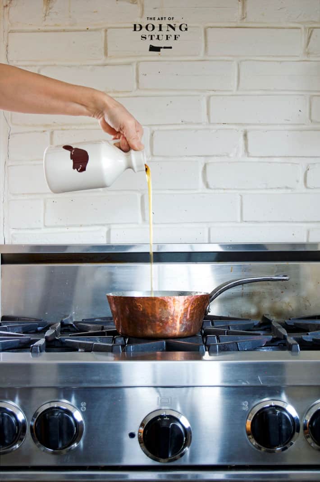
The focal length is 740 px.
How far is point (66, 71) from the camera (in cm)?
156.0
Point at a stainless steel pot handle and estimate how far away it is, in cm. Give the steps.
Pixel: (241, 282)
Edge pixels: (208, 295), (285, 274)
Size in pixels = √((285 - 208)² + (295 - 274)²) = 80 px
Actual size ≈ 14.4 cm
Depth = focal length × actual size / size in pixels = 740 × 14.4 / 80 = 133.2 cm
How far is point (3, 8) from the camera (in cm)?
155.8
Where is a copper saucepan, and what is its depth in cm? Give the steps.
Pixel: (168, 309)
Edge pixels: (115, 321), (288, 279)
Size in pixels = √((288 - 115)² + (321 - 279)²) = 178 px
Actual size ≈ 28.3 cm
Depth = focal length × actual size / size in pixels = 740 × 28.3 / 178 = 117.7 cm
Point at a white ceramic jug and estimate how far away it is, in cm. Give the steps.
Pixel: (87, 164)
Edge pixels: (44, 170), (145, 159)
Size in pixels = √((145 - 44)² + (170 - 159)²) = 102 px
Actual size ≈ 17.1 cm
Depth = focal length × actual size / size in pixels = 740 × 17.1 / 102 = 124.1 cm
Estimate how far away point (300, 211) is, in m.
1.554
